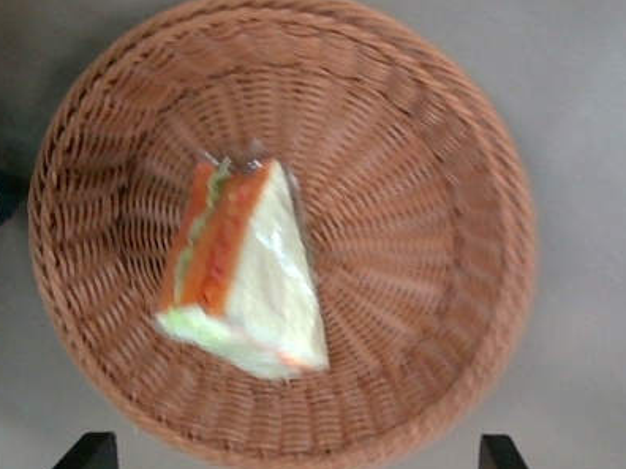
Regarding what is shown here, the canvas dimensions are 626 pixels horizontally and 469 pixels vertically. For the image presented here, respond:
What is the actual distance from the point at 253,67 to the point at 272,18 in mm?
51

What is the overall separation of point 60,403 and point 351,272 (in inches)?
9.53

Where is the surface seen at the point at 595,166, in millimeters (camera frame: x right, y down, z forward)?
(173, -42, 366)

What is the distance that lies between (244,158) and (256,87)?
0.141 feet

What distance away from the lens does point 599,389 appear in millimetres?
404

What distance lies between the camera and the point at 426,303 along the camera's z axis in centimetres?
39.2

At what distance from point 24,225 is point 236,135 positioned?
16.4 centimetres

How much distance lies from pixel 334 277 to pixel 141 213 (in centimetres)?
13.0

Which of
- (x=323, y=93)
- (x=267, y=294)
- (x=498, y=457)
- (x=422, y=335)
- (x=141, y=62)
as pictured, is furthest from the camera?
(x=422, y=335)

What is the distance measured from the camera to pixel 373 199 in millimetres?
380

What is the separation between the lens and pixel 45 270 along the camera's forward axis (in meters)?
0.375

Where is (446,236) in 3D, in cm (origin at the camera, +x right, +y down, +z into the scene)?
(8.4, 0.1, 37.9)

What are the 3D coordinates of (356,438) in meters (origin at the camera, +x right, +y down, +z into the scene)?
(0.028, 0.131, 0.391)

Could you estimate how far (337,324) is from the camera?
0.399m

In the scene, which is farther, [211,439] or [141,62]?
[211,439]

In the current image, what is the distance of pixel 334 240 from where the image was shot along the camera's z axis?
1.279 feet

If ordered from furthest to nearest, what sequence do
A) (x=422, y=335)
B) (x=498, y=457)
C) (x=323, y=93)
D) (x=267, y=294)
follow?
(x=422, y=335) → (x=323, y=93) → (x=267, y=294) → (x=498, y=457)

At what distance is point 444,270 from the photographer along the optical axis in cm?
38.5

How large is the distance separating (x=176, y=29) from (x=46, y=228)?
13.6cm

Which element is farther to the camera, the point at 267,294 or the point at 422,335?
the point at 422,335

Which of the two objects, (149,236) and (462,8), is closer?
(462,8)

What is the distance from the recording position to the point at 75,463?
132mm

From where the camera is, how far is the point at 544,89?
1.175ft
